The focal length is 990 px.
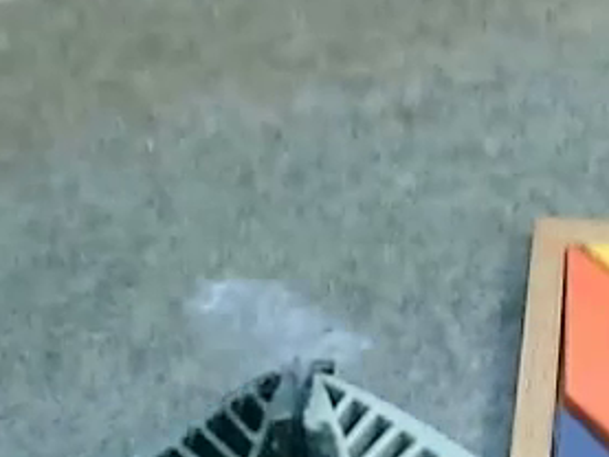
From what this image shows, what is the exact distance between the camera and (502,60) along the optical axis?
44.3cm

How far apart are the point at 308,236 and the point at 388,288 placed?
44 mm

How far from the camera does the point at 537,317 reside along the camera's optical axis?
1.028 feet

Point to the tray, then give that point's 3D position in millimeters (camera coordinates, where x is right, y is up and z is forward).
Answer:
[533,374], at (69, -44, 298)

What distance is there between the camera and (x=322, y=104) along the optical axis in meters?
0.447

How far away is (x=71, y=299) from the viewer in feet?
1.272

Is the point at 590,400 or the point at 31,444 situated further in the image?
the point at 31,444

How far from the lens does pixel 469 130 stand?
0.413 m

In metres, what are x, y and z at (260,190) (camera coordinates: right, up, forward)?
(-0.018, 0.016, 0.412)

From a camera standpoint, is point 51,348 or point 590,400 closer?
point 590,400

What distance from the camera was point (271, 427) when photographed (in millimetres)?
119

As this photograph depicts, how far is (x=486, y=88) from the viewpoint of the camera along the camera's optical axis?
43.1cm

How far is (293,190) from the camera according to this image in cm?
40.8

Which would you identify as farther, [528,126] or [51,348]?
[528,126]

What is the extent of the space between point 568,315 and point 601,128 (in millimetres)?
118

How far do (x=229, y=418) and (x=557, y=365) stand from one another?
201 millimetres

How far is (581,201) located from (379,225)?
0.253ft

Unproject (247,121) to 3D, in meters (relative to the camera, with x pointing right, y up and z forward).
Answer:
(-0.026, 0.048, 0.448)
